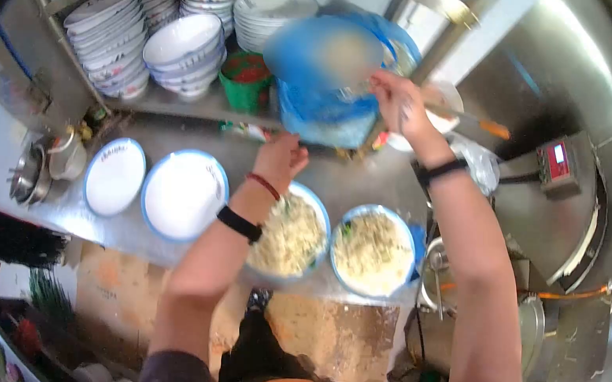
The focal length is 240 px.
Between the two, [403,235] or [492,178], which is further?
[492,178]

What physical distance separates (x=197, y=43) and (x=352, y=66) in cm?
36.5

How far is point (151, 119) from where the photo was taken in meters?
0.657

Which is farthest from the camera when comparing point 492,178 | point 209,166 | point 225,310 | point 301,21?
point 225,310

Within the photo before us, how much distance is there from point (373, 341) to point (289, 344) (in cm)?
53.0

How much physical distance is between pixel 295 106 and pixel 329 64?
0.120m

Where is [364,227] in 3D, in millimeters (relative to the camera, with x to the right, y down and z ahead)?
(150, 91, 601)

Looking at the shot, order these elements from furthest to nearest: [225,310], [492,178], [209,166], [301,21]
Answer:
[225,310] → [492,178] → [209,166] → [301,21]

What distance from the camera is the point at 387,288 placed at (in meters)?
0.565

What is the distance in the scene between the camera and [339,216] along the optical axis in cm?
66.3

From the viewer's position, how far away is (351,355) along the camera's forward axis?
1.221m

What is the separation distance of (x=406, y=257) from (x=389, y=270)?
60mm

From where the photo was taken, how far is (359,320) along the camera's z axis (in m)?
1.276

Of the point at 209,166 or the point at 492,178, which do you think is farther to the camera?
the point at 492,178

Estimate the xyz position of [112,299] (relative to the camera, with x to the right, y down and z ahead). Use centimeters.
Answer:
(-120.8, 63.5, 102.7)

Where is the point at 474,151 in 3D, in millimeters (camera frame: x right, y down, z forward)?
(774, -202, 918)

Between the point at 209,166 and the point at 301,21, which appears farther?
the point at 209,166

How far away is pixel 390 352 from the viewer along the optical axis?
1.238 meters

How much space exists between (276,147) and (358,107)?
0.200 metres

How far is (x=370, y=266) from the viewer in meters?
0.565

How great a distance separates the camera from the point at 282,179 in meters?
0.382

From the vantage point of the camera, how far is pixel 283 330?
1202 mm

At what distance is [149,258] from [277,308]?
0.911 metres
